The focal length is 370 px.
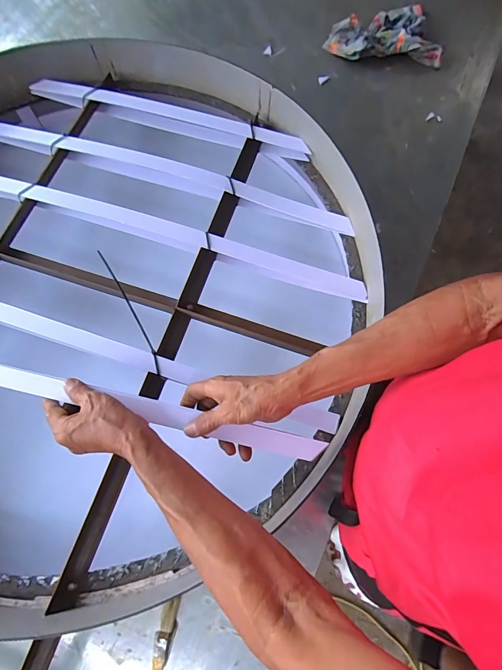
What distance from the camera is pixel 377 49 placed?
859mm

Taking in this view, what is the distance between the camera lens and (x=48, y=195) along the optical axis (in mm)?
608

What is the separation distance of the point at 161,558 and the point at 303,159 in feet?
2.221

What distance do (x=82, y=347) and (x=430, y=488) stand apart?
46.9 centimetres

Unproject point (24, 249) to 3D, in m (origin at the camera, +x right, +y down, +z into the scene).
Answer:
(-0.463, -0.176, 0.754)

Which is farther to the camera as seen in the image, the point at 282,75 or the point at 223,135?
the point at 282,75

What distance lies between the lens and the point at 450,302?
381 millimetres

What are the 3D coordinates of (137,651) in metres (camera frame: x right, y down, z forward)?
(-0.157, 0.437, 0.510)

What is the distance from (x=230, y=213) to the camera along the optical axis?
2.167ft

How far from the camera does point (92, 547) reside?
1.632 ft

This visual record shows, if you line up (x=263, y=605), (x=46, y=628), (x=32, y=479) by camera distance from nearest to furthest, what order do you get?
1. (x=263, y=605)
2. (x=46, y=628)
3. (x=32, y=479)

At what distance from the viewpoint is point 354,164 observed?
796 mm

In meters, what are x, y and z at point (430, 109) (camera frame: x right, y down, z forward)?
(0.409, -0.514, 0.838)

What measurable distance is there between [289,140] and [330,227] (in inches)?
7.12

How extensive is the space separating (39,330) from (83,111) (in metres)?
0.452

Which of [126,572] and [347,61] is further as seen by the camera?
[347,61]

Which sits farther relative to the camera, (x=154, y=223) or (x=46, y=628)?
(x=154, y=223)

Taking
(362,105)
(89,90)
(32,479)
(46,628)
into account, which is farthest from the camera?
(362,105)

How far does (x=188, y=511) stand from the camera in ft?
1.157

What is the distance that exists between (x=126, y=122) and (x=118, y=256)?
25.7 cm

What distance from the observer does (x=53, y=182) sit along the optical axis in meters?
0.701

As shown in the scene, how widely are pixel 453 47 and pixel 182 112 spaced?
28.42 inches

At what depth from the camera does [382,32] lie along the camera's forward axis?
2.870 feet
